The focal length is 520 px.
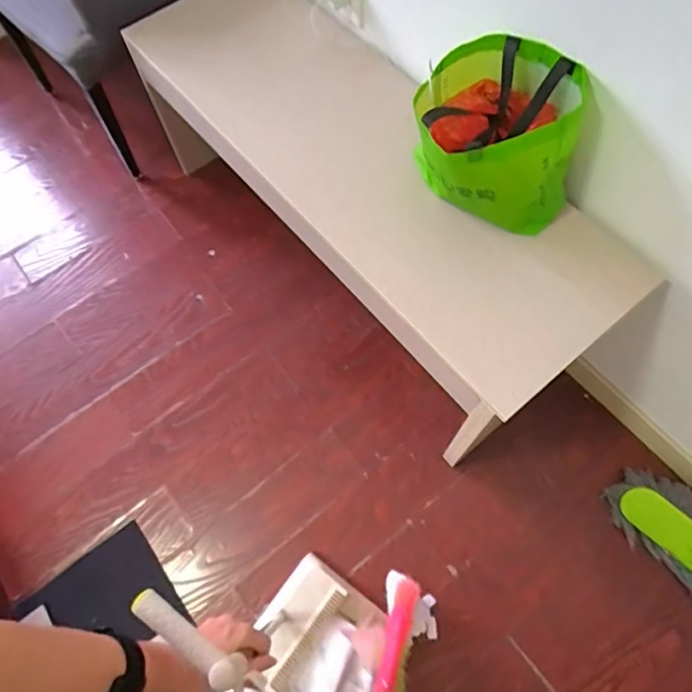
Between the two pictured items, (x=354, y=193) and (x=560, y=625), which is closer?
(x=560, y=625)

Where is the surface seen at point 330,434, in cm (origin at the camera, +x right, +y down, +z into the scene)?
(-4.0, 22.6, 134.5)

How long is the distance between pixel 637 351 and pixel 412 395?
0.535m

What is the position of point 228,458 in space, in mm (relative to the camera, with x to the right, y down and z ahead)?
(-300, 289, 1343)

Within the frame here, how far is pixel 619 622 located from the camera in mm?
1151

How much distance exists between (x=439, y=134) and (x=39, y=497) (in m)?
1.270

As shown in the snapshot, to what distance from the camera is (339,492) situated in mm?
1281

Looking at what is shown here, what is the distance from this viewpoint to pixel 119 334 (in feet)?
4.841

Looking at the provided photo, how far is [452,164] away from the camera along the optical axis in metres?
0.847

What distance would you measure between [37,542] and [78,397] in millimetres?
365

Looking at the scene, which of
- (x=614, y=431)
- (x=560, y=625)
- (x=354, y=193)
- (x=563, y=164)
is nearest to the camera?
(x=563, y=164)

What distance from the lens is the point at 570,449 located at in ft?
4.248

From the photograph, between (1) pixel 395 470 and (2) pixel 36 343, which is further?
(2) pixel 36 343

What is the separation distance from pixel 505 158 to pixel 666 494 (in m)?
0.896

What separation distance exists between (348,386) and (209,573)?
1.862 ft

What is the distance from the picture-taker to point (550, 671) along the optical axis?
112.7cm

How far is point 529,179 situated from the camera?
34.52 inches

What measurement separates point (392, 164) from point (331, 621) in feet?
3.966

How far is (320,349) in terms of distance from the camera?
1.436 meters

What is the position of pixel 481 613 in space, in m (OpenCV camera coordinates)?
(0.303, 0.600, 1.179)

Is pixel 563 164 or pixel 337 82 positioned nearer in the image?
pixel 563 164

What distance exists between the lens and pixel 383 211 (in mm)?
1620

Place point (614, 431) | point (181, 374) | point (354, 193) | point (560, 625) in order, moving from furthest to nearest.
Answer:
point (354, 193) → point (181, 374) → point (614, 431) → point (560, 625)
